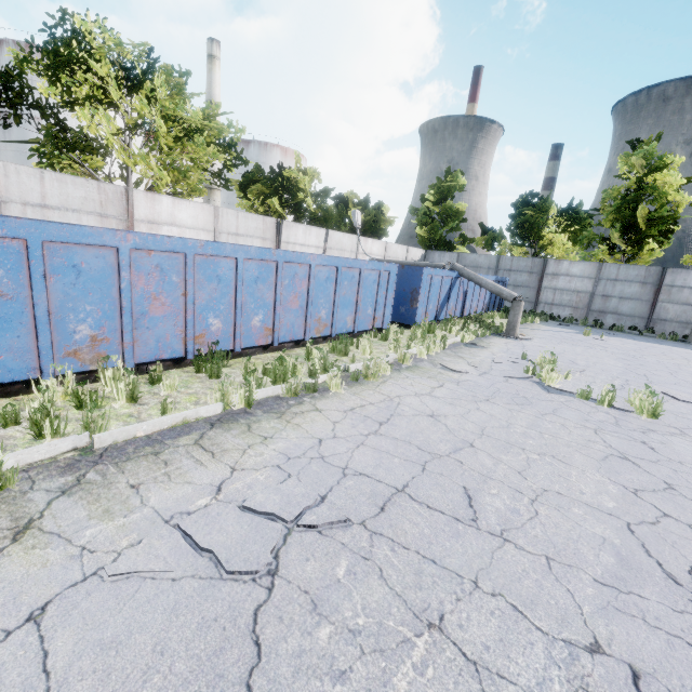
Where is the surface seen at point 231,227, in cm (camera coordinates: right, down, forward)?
(-460, -477, 1395)

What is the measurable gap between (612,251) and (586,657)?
2531cm

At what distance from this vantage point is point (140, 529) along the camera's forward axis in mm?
2730

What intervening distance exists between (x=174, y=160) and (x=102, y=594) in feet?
54.8

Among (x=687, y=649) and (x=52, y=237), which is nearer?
(x=687, y=649)

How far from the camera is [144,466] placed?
349 cm

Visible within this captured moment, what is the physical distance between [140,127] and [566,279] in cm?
2350

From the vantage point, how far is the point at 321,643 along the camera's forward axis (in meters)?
2.06

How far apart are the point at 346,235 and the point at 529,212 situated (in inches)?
622

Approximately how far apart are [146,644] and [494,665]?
2016 mm

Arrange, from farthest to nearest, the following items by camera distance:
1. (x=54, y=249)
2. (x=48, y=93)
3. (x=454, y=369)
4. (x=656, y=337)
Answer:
(x=656, y=337) → (x=48, y=93) → (x=454, y=369) → (x=54, y=249)

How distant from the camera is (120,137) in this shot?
14.6 metres

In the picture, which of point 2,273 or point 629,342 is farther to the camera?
point 629,342

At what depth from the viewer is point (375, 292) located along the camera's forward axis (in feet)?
34.4

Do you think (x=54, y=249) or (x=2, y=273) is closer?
(x=2, y=273)

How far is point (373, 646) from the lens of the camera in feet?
6.81

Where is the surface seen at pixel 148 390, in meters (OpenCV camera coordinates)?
(-2.99, 0.68, 5.25)

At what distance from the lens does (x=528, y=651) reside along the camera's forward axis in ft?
7.02

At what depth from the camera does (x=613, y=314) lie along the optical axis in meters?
20.5

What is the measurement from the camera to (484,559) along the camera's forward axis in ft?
9.18

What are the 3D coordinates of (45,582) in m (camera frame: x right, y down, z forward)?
(-1.94, 1.53, 2.24)

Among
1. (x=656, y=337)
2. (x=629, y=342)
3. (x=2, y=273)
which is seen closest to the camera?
(x=2, y=273)

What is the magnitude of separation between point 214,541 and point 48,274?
418 cm
